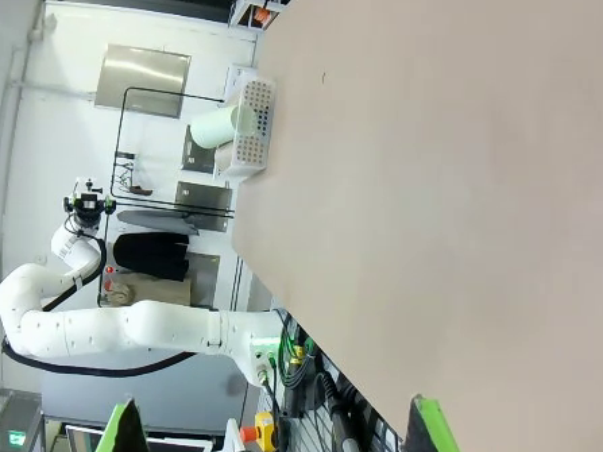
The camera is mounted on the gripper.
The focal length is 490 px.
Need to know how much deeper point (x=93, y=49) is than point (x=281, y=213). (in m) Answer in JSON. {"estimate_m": 2.84}
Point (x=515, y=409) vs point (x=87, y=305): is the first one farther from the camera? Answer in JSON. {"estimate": false}
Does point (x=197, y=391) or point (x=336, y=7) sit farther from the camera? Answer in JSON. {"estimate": "point (x=197, y=391)"}
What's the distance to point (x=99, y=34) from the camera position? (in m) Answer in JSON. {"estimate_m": 3.68}
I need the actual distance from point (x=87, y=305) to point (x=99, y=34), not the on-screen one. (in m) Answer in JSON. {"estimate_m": 2.37}
